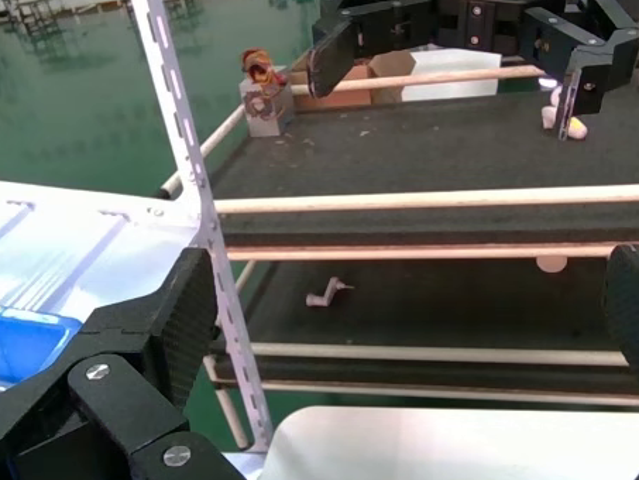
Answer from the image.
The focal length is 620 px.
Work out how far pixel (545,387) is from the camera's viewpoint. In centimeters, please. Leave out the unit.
127.3
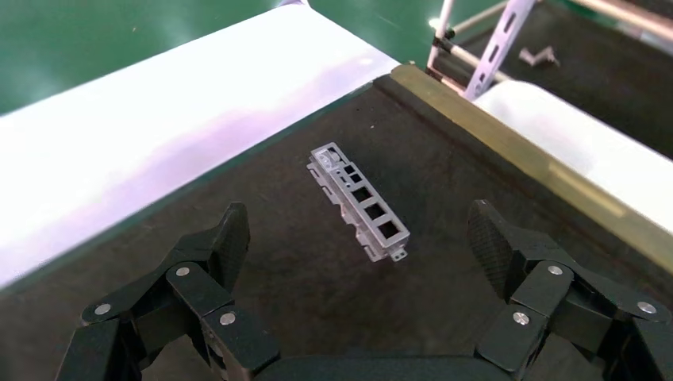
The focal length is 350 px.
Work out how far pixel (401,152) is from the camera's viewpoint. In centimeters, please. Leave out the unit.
41.4
